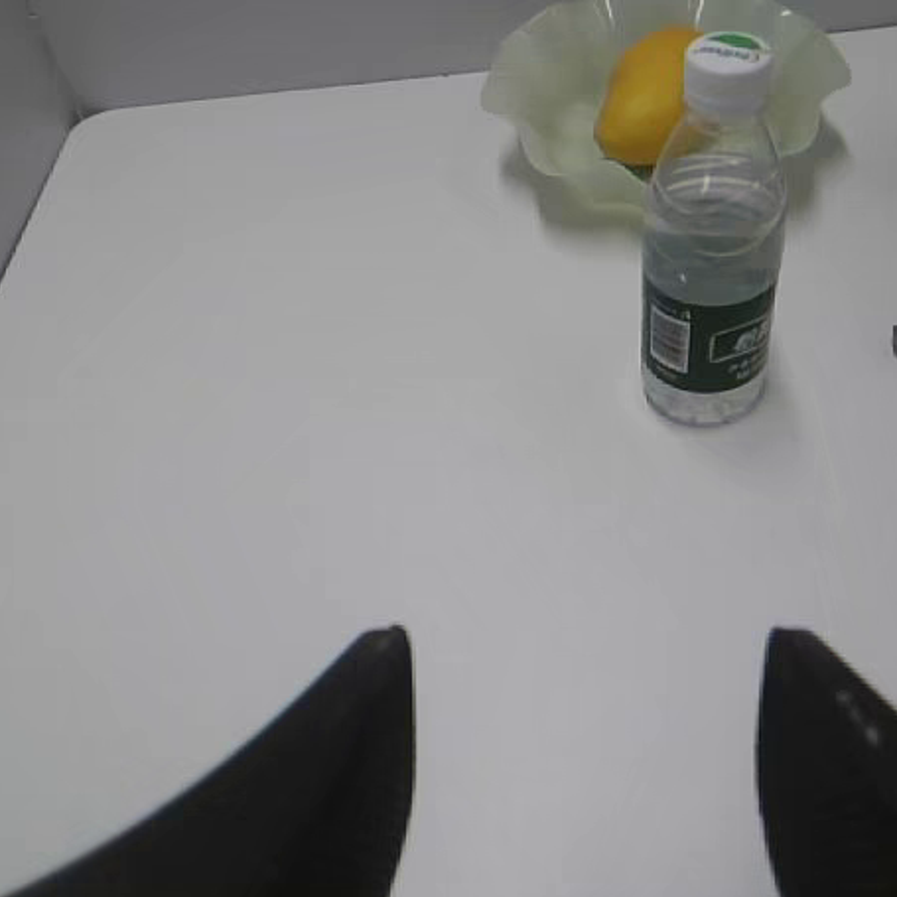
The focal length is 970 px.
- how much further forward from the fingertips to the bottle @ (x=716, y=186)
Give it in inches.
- Approx. 10.9 in
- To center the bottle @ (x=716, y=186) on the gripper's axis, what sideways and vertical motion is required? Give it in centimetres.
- Right 5.3 cm, up 3.4 cm
